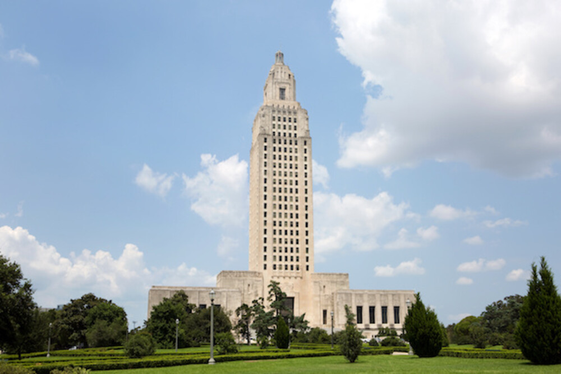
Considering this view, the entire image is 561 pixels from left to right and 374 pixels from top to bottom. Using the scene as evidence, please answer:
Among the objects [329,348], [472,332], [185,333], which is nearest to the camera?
[329,348]

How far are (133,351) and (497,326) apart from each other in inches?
1766

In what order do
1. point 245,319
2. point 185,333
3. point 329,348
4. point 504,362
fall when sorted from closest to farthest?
point 504,362, point 329,348, point 185,333, point 245,319

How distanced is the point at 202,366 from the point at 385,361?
10837 mm

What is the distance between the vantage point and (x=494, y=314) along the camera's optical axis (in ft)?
205

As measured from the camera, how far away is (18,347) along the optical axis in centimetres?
3869

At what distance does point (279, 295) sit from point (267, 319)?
674cm

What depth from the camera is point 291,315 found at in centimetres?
7656

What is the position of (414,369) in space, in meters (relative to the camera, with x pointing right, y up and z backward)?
(6.12, -8.34, -22.30)

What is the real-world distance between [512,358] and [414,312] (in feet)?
19.3

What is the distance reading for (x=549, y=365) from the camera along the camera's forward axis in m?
22.5

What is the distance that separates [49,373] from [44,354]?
842 inches

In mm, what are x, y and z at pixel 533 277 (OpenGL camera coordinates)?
(12695, -4537, -24500)

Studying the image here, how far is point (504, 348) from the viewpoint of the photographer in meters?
38.9

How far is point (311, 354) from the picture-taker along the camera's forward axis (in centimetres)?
3591

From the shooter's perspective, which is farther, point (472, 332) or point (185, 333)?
point (185, 333)

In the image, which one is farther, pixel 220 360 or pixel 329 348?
pixel 329 348

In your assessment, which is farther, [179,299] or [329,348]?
[179,299]

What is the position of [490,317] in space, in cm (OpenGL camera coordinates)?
(2720, -1690, -6331)

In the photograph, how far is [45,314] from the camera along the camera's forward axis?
49125 mm

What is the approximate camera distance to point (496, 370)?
2102cm

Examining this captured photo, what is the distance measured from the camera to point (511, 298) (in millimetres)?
62250

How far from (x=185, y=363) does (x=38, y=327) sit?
21.2 m
